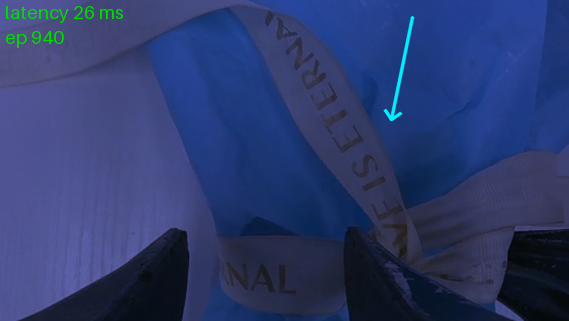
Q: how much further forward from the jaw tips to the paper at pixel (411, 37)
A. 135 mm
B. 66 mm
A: B. 66 mm
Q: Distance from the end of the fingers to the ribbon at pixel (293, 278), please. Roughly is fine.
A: 17 mm
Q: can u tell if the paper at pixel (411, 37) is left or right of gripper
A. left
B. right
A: B. right
